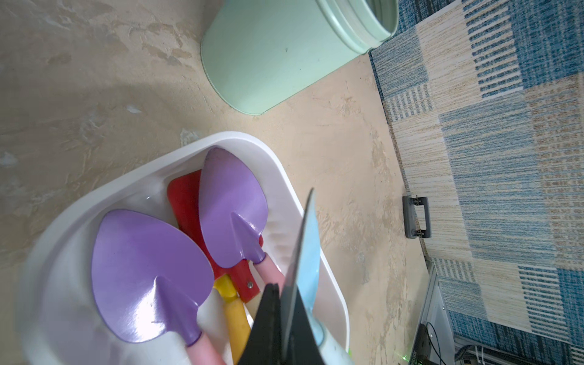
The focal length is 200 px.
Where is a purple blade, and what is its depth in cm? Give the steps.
Pixel: (153, 276)
Edges: (91, 267), (208, 295)
Size in the image = √((208 - 91)² + (295 - 267)²) = 120 px
Actual size ≈ 8.2 cm
Depth = focal length · actual size / size in the image = 200 · 8.2 / 120 = 13.7 cm
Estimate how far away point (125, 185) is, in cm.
10.7
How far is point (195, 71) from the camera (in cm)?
21.2
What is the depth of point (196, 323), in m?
0.17
